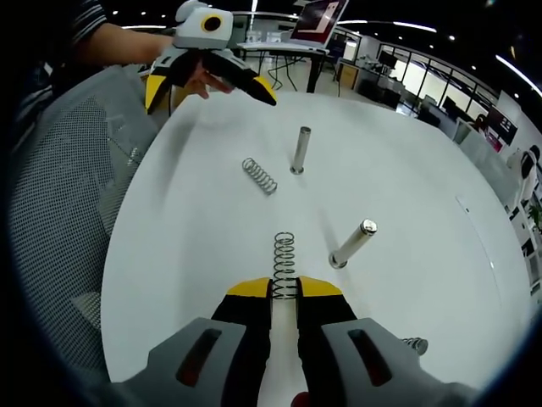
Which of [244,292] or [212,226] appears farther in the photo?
[212,226]

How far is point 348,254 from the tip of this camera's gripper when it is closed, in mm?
55

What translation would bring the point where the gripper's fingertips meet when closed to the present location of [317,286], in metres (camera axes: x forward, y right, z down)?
(-0.034, 0.018, -0.014)

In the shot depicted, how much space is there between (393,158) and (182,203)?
1.124 ft

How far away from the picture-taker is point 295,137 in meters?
0.274

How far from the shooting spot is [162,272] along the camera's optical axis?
0.390ft

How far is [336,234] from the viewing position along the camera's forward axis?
0.534 feet

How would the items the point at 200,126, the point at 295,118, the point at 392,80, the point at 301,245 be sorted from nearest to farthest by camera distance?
the point at 301,245
the point at 200,126
the point at 295,118
the point at 392,80

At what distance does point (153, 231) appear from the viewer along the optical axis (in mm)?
142

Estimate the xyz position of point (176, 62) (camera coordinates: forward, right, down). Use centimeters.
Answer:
(13.7, -11.9, -16.3)

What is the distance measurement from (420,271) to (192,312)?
0.220m

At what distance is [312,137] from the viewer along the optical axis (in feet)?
0.923

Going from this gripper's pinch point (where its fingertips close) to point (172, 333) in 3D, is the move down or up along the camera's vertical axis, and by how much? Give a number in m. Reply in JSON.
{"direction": "down", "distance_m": 0.036}

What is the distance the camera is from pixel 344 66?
351.6 centimetres

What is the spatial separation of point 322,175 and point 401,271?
14.6cm

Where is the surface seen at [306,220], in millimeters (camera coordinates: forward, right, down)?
(171, 27, 18)

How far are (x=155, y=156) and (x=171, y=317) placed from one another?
22.0 centimetres

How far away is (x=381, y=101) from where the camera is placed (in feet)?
12.209

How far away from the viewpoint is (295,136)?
276 millimetres

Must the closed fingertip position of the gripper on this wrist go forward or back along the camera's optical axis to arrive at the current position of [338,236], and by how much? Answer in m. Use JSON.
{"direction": "forward", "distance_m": 0.036}

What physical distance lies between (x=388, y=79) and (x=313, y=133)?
5.331 meters

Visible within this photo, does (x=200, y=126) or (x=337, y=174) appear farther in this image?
(x=200, y=126)

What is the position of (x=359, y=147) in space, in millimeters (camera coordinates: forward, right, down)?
(284, 144, -96)

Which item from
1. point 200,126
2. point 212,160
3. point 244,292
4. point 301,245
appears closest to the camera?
point 244,292

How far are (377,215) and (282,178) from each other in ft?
0.391

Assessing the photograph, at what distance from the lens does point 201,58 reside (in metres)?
0.179

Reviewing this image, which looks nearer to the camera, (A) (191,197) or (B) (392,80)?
(A) (191,197)
